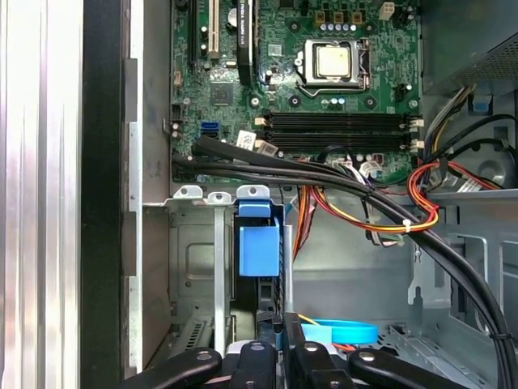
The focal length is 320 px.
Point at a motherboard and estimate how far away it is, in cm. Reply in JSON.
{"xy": [283, 79], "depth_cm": 31.3}
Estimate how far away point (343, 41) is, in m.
0.312
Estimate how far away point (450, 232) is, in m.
0.272
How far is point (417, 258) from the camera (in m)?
0.270
